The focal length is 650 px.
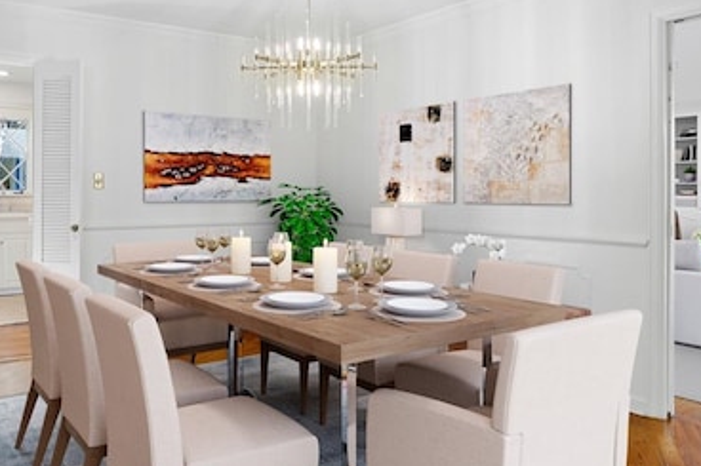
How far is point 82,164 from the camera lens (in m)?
4.48

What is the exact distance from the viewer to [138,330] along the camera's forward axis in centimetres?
163

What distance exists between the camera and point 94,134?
4.61 meters

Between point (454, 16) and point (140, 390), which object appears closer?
point (140, 390)

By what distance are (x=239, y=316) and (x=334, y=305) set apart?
328mm

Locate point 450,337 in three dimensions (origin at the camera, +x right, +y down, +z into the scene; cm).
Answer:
(28, 30, 195)

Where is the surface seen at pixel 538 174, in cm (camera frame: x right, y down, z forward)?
(113, -37, 411)

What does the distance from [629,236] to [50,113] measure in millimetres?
3689

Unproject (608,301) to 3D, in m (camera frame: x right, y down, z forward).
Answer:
(1.42, 0.37, 3.83)

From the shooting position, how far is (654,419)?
3.60 metres

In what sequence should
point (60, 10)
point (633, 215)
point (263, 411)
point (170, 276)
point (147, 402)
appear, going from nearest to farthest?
point (147, 402) < point (263, 411) < point (170, 276) < point (633, 215) < point (60, 10)

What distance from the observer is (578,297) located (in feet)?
13.0

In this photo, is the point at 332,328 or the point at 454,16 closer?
the point at 332,328

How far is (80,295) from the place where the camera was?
2.08 meters

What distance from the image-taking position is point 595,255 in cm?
386

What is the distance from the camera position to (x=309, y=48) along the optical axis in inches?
143

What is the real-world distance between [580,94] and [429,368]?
2.05m

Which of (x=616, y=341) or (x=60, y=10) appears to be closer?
(x=616, y=341)

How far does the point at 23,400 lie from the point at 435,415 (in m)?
2.77

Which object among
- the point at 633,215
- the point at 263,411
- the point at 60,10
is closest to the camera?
the point at 263,411

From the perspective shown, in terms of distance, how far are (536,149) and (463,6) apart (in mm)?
1143

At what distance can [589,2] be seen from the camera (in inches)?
149

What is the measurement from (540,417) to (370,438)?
0.49 meters
